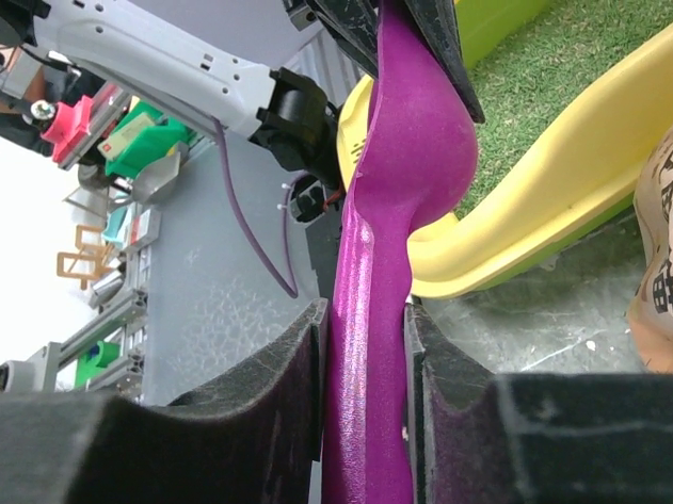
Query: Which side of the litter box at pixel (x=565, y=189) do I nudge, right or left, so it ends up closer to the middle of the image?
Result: right
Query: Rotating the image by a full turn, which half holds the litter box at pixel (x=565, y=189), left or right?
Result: right
